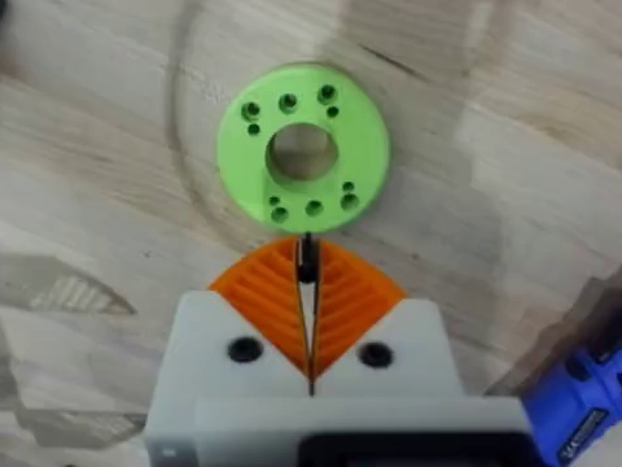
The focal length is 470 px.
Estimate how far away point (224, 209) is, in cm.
28.0
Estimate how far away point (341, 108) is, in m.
0.229
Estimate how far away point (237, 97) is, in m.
0.230
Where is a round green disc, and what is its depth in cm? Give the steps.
Pixel: (302, 92)
Opposite edges: (244, 91), (362, 209)
Apparent size = √((362 − 244)² + (209 − 91)²) = 167 px
Actual size ≈ 8.5 cm
Distance = focal length × actual size / apparent size = 470 × 8.5 / 167 = 23.9 cm
